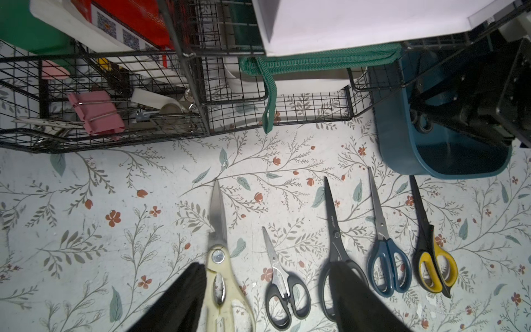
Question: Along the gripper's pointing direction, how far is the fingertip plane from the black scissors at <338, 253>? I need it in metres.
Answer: 0.118 metres.

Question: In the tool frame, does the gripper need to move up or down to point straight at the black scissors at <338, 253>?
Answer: Down.

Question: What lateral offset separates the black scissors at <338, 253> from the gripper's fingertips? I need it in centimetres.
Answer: 10.2 centimetres to the right.

